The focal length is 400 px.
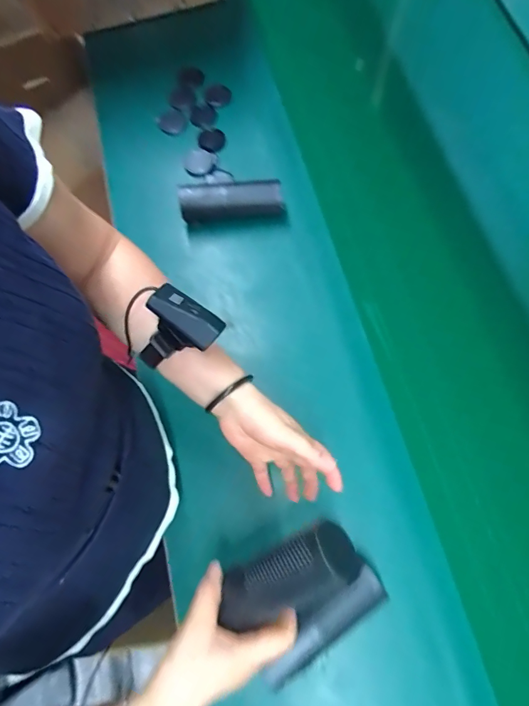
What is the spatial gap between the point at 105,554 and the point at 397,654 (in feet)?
1.21

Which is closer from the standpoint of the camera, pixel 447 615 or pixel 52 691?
pixel 52 691

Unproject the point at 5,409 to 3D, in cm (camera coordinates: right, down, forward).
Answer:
(-13.8, 3.0, 21.6)

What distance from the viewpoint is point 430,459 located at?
1.925 feet

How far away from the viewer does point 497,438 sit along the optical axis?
589mm

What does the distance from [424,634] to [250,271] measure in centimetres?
54.9

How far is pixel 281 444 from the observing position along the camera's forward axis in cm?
39.9

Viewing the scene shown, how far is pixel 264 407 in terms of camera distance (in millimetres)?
403

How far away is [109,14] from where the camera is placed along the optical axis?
77.5 centimetres

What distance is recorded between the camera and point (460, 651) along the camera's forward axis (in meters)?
0.49

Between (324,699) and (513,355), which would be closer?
(324,699)

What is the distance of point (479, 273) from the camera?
0.66 meters

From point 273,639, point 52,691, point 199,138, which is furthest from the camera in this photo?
point 199,138

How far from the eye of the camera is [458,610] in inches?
20.21

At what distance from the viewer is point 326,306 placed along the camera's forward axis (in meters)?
0.62

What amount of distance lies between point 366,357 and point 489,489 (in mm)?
252

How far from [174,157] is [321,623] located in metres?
0.76

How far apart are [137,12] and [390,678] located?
123.3 cm

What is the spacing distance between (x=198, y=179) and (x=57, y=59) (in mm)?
458

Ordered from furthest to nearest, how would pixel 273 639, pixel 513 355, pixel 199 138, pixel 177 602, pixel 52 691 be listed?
pixel 199 138 > pixel 513 355 > pixel 177 602 > pixel 273 639 > pixel 52 691

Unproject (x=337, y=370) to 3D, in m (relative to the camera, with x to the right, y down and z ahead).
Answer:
(0.109, 0.027, 0.606)

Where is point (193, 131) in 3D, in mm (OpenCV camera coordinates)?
(-132, -411, 751)
